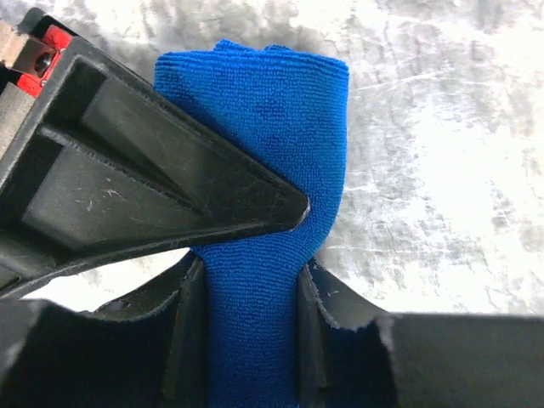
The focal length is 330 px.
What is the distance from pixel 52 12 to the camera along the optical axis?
0.525 ft

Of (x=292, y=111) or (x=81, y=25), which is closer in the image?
(x=292, y=111)

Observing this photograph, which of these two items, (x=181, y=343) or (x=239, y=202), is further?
(x=239, y=202)

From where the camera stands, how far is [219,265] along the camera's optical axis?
0.11 metres

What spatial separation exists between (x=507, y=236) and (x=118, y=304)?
0.496 ft

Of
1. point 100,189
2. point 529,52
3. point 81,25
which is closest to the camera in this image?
point 100,189

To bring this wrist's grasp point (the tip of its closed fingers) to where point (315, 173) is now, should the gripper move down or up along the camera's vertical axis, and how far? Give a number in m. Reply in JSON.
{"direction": "up", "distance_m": 0.028}

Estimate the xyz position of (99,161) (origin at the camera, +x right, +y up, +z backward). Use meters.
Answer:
(-0.048, 0.013, -0.093)

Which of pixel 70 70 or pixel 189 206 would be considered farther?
pixel 189 206

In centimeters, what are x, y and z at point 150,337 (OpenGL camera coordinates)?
(-2.2, -2.4, -6.0)

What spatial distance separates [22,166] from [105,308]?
45 millimetres

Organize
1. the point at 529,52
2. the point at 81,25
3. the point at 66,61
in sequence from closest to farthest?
the point at 66,61
the point at 529,52
the point at 81,25

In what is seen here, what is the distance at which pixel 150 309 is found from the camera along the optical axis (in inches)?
2.80

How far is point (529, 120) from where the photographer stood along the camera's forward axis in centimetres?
12.9

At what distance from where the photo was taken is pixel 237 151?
0.332ft

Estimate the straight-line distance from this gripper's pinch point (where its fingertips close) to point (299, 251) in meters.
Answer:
0.05

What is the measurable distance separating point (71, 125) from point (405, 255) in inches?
5.47

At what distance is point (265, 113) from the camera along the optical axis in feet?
0.33

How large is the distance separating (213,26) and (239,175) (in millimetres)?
83

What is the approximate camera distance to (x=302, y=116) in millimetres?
101

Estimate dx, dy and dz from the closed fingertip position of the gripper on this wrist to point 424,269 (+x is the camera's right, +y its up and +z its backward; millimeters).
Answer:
(76, -12, -3)

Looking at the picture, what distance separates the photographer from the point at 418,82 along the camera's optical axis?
0.439 ft

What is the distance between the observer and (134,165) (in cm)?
9.7

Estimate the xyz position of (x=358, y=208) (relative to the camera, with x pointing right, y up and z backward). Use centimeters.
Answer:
(4.0, -0.1, -15.1)

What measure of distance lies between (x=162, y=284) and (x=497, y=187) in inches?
5.33

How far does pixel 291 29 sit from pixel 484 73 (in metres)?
0.08

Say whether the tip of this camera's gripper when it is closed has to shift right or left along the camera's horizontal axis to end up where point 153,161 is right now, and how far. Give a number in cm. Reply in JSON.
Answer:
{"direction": "left", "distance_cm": 2.9}
